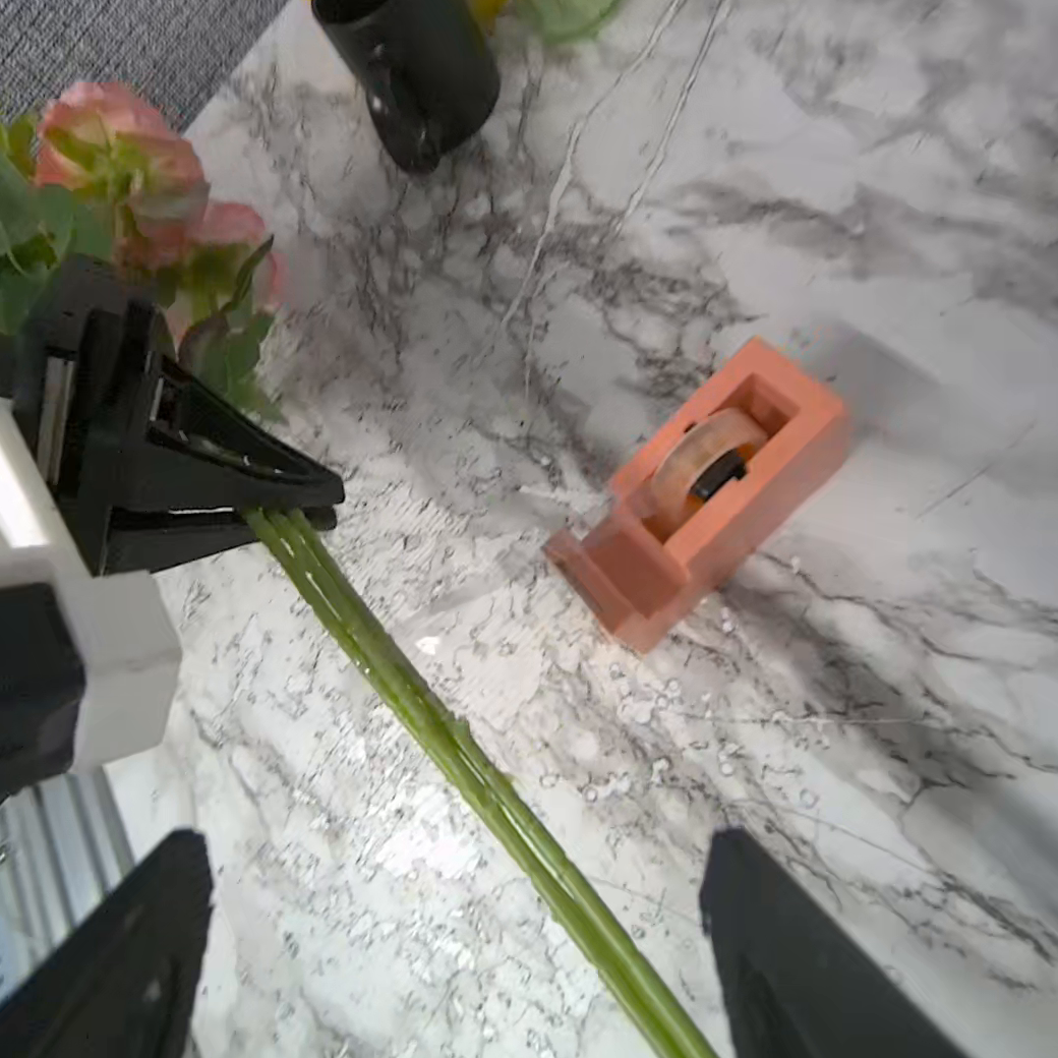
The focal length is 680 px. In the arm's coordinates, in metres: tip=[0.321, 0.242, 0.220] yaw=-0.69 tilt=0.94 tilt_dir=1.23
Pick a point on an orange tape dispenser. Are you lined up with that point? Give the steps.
Orange tape dispenser: at (701, 486)
Spot straight below the gripper: (688, 825)
Offset right in the picture ≈ 0.026 m
Offset up in the picture ≈ 0.110 m
Picture right, in the arm's axes = (cos(yaw), sin(yaw)) = (cos(-0.69), sin(-0.69)) = (0.771, -0.637)
Picture up, in the arm's axes = (-sin(yaw), cos(yaw)) = (0.637, 0.771)
Move = offset right × picture right + offset up × picture up = 0.026 × (0.771, -0.637) + 0.110 × (0.637, 0.771) = (0.090, 0.068) m
Target = tip + move = (0.321, 0.242) + (0.090, 0.068) = (0.411, 0.310) m
Distance to move = √(0.090² + 0.068²) = 0.113 m
Lined up (within 0.02 m)? 0.113 ≥ 0.02, so no
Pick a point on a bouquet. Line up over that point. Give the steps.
Bouquet: at (116, 176)
Spot straight below the gripper: (688, 825)
Offset right in the picture ≈ -0.196 m
Offset up in the picture ≈ 0.247 m
Picture right, in the arm's axes = (cos(yaw), sin(yaw)) = (cos(-0.69), sin(-0.69)) = (0.771, -0.637)
Picture up, in the arm's axes = (-sin(yaw), cos(yaw)) = (0.637, 0.771)
Move = offset right × picture right + offset up × picture up = -0.196 × (0.771, -0.637) + 0.247 × (0.637, 0.771) = (0.006, 0.315) m
Target = tip + move = (0.321, 0.242) + (0.006, 0.315) = (0.327, 0.557) m
Distance to move = √(0.006² + 0.315²) = 0.315 m
Lined up before the move (within 0.02 m)? 0.315 ≥ 0.02, so no
